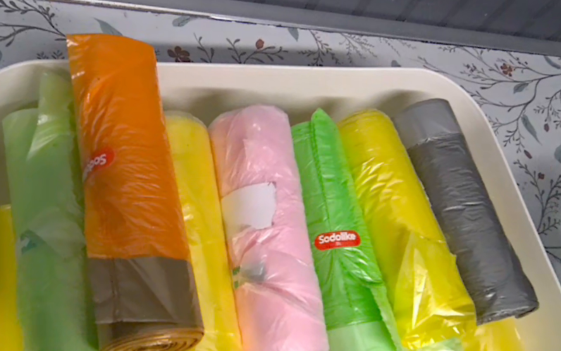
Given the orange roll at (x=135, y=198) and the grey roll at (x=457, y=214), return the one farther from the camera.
The grey roll sits farther back.

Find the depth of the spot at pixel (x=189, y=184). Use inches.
Roughly 9.6 inches.

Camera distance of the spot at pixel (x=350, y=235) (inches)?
It's 11.1 inches away.

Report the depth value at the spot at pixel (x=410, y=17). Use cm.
It's roughly 57.6 centimetres from the lens.

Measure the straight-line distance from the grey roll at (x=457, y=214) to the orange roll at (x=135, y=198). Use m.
Just about 0.217 metres.

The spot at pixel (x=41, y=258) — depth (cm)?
Maybe 20.0 centimetres.

